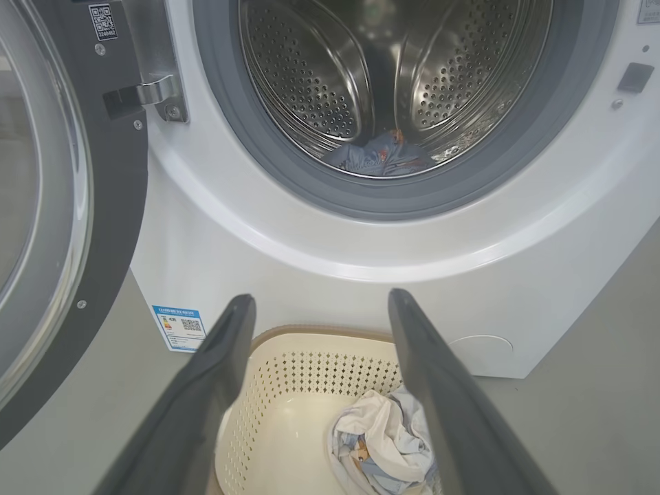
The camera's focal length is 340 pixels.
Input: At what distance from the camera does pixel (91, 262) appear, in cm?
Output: ~24.6 cm.
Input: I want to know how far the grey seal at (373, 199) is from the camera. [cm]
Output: ~35.3 cm.
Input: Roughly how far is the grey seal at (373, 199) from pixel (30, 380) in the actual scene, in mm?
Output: ~313 mm.
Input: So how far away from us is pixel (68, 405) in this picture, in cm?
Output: ~48.3 cm.
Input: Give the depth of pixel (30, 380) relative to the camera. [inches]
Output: ~8.8 in.
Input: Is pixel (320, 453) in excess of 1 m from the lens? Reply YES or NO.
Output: NO.
